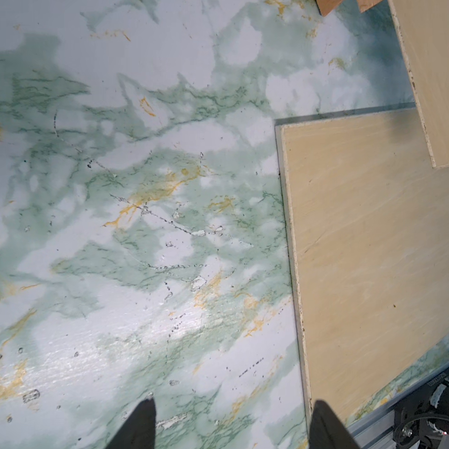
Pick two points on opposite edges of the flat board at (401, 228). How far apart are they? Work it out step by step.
Actual size: about 30.4 cm
Endpoints: (389, 111), (415, 362)
Size in the image = sqrt((415 - 389)^2 + (362 - 111)^2) = 252 px
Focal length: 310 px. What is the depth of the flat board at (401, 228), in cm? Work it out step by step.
Distance = focal length * actual size / size in the image = 310 * 30.4 / 252 = 37.4 cm
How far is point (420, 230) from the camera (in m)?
0.381
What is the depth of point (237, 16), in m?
0.221
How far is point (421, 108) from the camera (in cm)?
25.4
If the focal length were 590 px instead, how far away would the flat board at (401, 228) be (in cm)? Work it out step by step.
Distance = focal length * actual size / size in the image = 590 * 30.4 / 252 = 71.2 cm
